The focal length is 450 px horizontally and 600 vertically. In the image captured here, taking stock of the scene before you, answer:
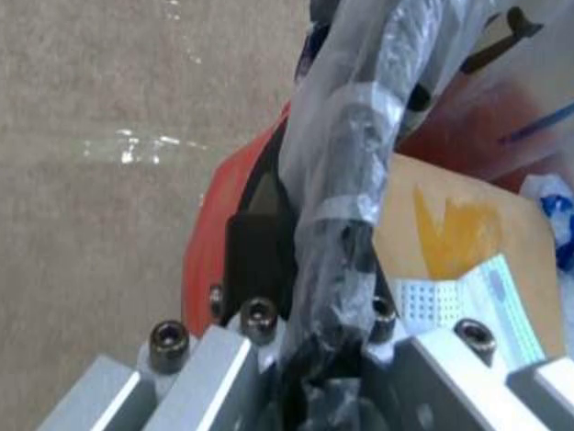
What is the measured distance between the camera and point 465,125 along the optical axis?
22.8cm

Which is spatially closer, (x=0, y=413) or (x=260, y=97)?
(x=0, y=413)

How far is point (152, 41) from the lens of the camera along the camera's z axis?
570 millimetres

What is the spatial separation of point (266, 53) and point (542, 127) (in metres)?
0.498

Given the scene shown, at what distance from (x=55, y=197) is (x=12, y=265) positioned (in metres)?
0.068

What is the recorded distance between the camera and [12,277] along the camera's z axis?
0.398 meters

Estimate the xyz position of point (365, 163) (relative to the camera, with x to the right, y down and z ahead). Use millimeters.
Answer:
(17, -9, 101)

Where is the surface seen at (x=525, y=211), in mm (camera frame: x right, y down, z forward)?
(105, -1, 208)

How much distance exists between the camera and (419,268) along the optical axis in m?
0.183

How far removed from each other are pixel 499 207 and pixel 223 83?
18.08 inches

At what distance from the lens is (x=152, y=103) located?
1.767ft

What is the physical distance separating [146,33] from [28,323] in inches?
12.37

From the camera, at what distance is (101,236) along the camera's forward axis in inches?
17.82

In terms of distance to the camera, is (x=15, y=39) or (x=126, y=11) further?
(x=126, y=11)

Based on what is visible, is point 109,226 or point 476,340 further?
point 109,226

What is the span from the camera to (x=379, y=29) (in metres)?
0.110

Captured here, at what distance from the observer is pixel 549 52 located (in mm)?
200
